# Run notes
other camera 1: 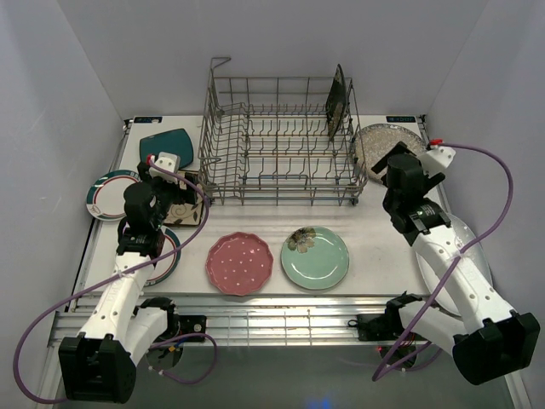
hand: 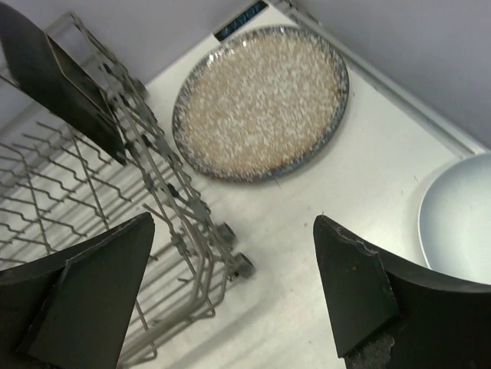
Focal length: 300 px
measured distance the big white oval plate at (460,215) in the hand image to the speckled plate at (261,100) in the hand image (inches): 11.8
